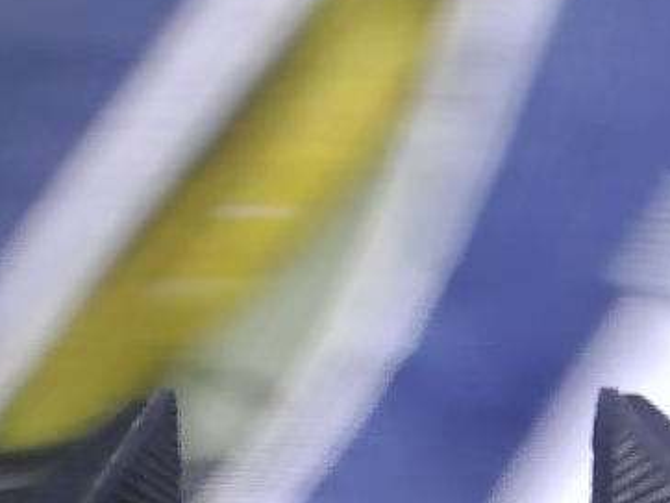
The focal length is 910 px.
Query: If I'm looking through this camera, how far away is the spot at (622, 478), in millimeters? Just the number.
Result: 103
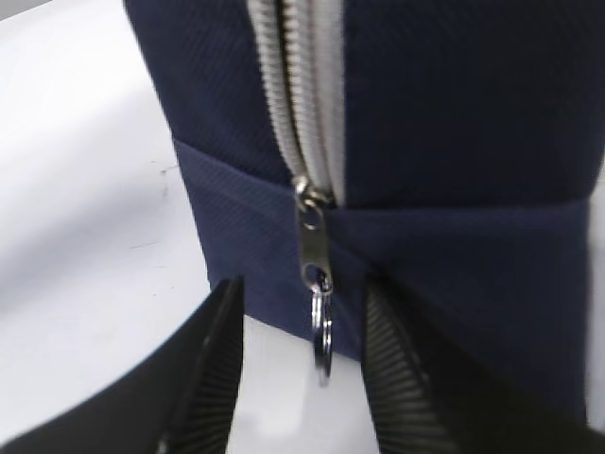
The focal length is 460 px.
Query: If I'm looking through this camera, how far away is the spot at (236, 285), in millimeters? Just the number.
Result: 111
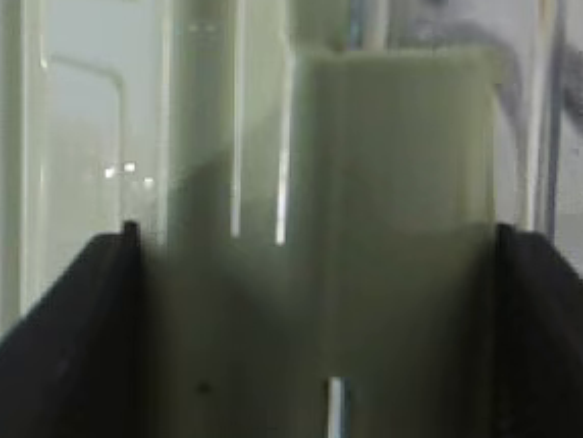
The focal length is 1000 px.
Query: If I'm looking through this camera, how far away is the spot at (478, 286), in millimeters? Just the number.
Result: 107
